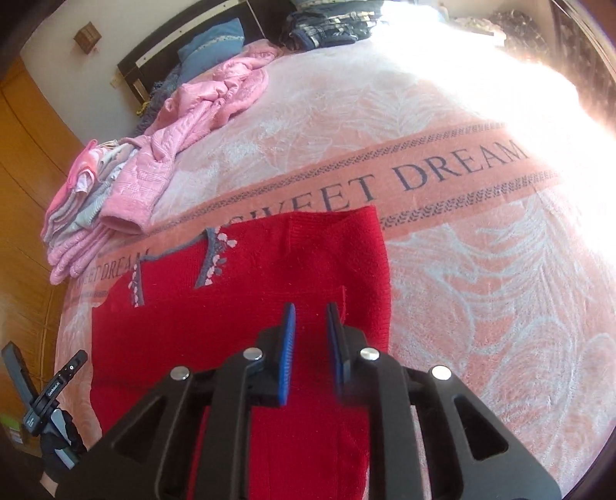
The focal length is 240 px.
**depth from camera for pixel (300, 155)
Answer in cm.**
I'd say 31.7 centimeters.

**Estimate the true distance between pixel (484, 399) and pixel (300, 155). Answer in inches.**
It's about 13.8 inches.

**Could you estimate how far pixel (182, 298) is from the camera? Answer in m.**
About 0.235 meters from the camera.

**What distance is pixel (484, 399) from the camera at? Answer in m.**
Roughly 0.113 meters.

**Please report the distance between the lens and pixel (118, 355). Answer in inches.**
Close to 9.0 inches.

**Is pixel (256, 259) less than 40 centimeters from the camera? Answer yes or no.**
yes

